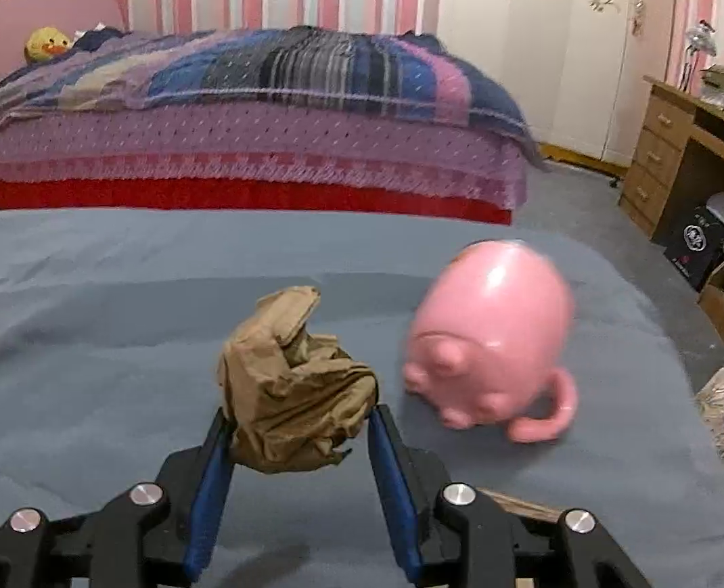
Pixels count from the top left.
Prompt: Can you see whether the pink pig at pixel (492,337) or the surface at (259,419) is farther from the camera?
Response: The pink pig at pixel (492,337).

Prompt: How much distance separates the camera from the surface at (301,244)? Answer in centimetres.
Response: Around 28.9cm.

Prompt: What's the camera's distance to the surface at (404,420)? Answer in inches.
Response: Around 7.8in.

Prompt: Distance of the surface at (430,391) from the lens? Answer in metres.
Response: Around 0.194m.

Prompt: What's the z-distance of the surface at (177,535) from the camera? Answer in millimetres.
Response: Around 61mm.

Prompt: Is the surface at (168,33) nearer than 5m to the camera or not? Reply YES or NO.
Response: YES.

